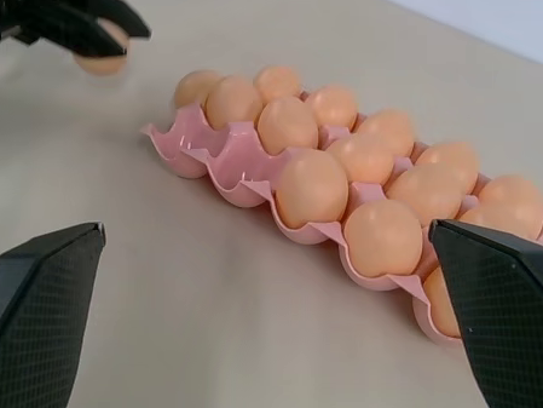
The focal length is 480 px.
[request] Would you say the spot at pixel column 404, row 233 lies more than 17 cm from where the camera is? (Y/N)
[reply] Y
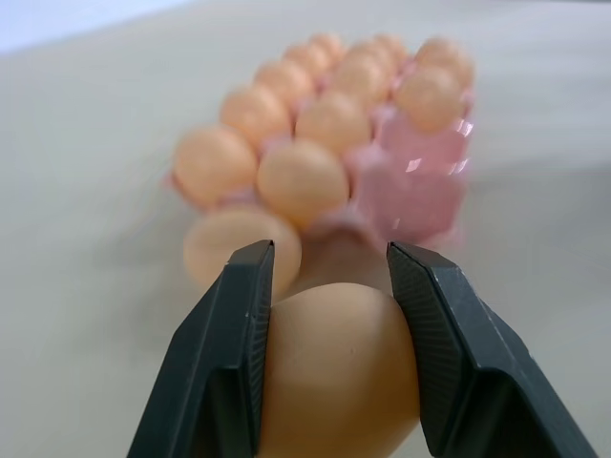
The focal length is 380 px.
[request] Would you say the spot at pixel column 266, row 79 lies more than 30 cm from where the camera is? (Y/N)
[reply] N
